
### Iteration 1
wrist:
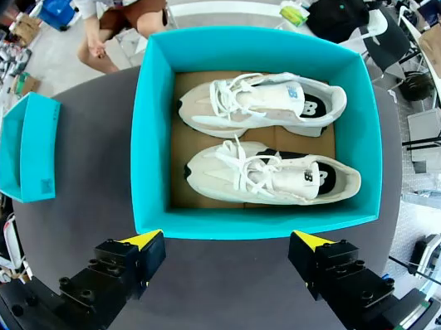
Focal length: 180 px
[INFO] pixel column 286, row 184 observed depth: 23.3 cm.
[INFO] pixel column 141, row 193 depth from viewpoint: 21.2 cm.
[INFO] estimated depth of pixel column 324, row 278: 5.8 cm.

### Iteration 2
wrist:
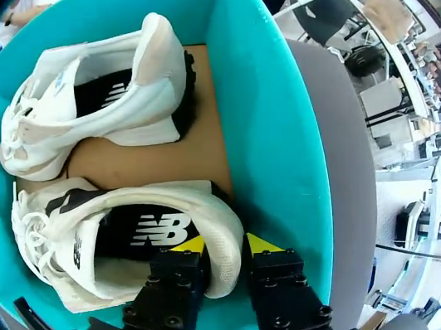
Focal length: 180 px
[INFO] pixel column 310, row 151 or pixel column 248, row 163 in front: Pixel column 310, row 151.
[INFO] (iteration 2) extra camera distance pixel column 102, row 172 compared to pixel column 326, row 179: 10.0 cm.
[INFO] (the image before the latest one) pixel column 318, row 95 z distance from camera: 27.1 cm.

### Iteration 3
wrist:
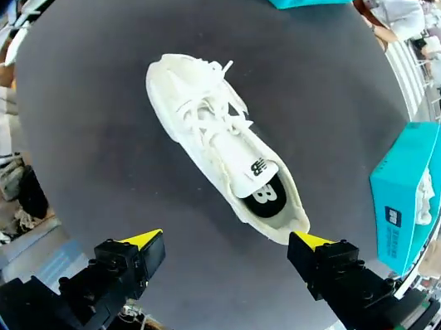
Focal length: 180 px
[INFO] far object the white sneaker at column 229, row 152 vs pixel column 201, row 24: Pixel column 201, row 24.
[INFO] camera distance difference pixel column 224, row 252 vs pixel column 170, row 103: 10.7 cm.

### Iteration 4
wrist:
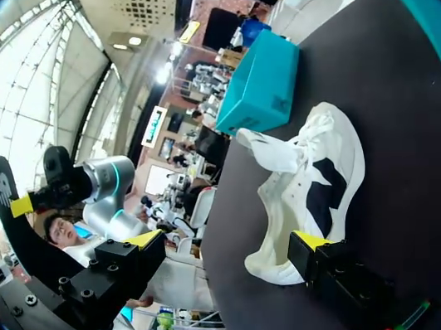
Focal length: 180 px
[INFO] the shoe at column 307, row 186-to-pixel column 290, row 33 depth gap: 214.2 cm.
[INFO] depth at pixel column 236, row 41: 263.5 cm.
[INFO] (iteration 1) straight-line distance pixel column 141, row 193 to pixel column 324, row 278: 21.8 cm.

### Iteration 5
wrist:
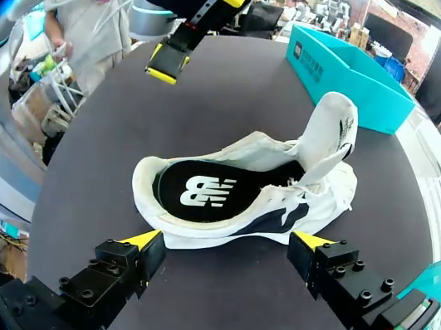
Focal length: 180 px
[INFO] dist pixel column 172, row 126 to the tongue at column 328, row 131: 26.8 cm.
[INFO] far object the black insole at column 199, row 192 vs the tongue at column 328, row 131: The black insole.
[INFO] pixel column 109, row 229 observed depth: 20.9 cm.
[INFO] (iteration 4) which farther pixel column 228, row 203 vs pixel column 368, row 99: Pixel column 228, row 203.
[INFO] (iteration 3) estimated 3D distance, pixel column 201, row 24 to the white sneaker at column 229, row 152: 24.2 cm.
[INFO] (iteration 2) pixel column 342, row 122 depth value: 25.6 cm.
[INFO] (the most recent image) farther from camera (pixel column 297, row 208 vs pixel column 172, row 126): Pixel column 172, row 126.
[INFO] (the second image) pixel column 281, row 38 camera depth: 7.3 cm.
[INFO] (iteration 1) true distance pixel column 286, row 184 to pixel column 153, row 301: 45.4 cm.
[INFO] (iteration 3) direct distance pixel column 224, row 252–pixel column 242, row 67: 31.9 cm.
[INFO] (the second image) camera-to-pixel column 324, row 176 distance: 7.0 cm.
